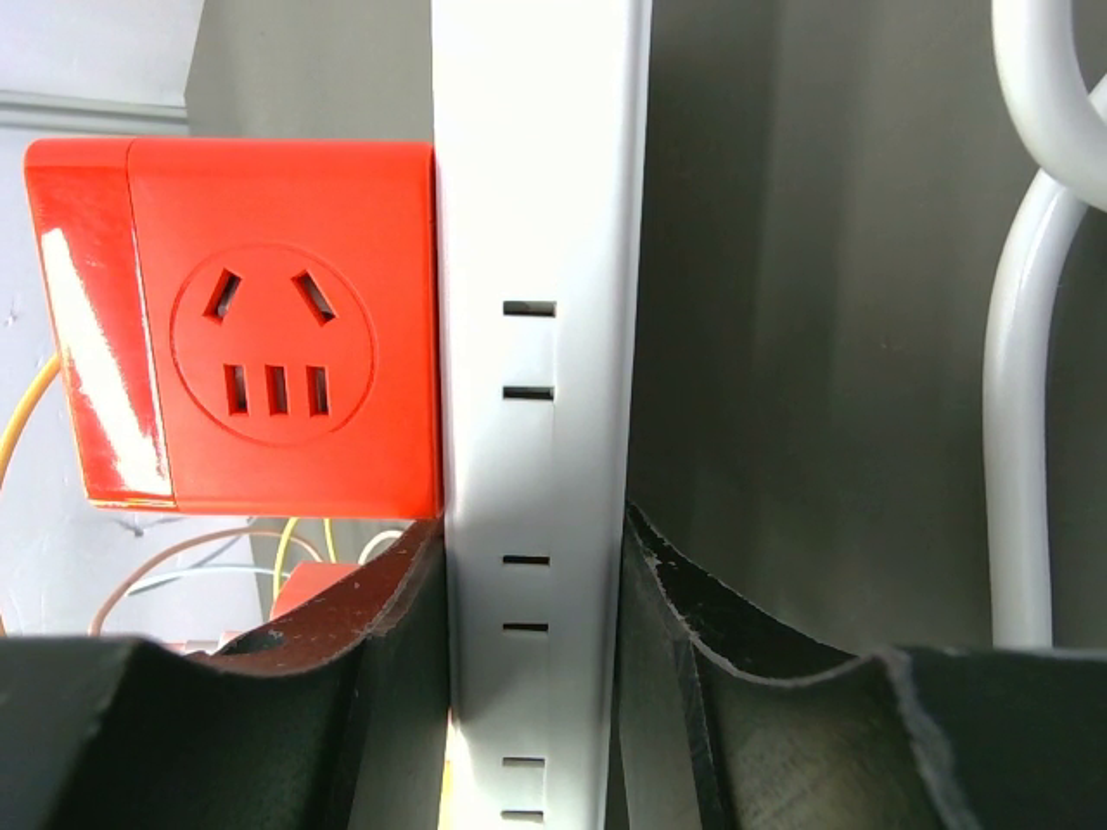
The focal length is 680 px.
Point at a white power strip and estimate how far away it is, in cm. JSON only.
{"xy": [540, 82], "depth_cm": 9.2}
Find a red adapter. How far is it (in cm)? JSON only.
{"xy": [239, 286], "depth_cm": 10.1}
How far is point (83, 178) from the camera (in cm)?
9.8
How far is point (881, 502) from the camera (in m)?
0.119
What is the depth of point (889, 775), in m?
0.036
